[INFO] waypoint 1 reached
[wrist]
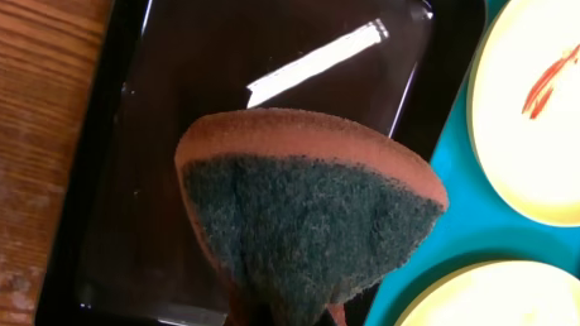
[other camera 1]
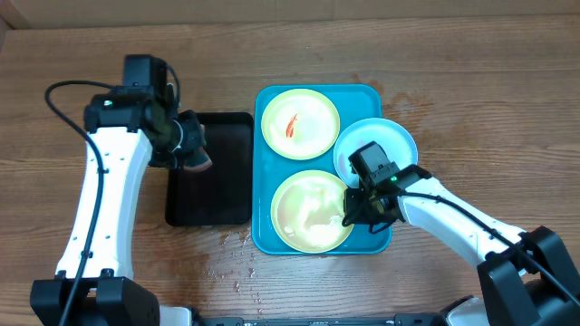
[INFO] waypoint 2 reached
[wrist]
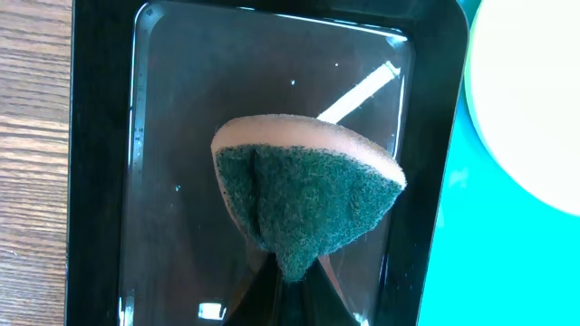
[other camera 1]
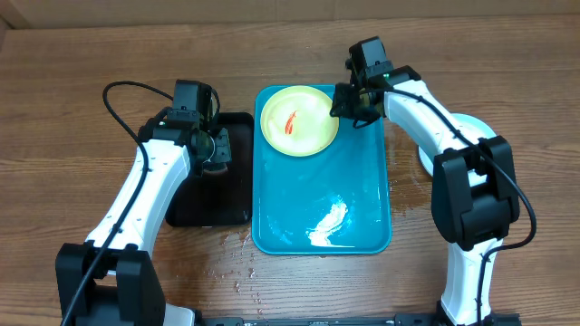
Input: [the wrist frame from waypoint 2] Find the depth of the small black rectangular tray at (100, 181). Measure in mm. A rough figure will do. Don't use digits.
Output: one hundred sixty-two millimetres
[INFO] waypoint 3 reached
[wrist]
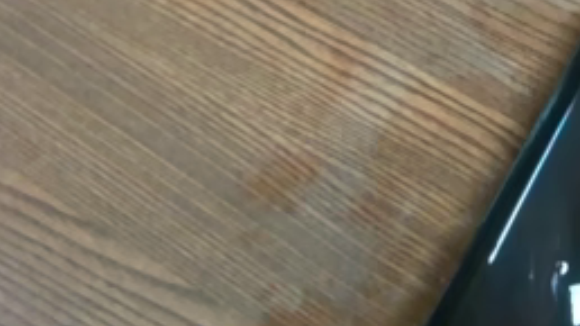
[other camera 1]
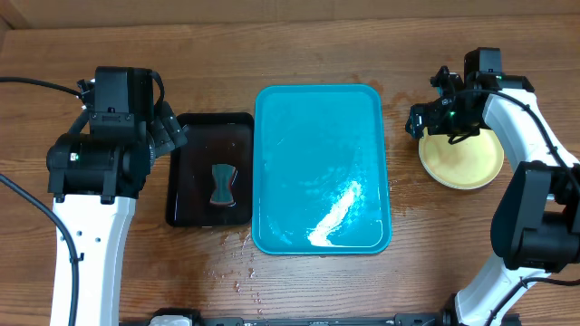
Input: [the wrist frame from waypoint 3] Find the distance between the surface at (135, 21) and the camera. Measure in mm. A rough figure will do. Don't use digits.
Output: four hundred forty-seven millimetres
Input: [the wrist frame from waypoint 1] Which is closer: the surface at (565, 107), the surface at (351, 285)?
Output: the surface at (351, 285)
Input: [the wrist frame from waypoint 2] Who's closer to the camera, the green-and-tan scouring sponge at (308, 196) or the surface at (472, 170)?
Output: the green-and-tan scouring sponge at (308, 196)
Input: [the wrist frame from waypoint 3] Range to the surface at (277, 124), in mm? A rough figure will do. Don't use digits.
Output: four hundred thirteen millimetres
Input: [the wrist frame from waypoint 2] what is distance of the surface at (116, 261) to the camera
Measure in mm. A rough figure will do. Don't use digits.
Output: one hundred eighty-six millimetres
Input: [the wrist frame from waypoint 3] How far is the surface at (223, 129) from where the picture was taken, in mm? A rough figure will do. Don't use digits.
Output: four hundred twenty-two millimetres
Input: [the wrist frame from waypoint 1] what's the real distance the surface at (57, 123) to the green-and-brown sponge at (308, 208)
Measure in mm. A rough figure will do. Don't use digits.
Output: two hundred fifteen millimetres
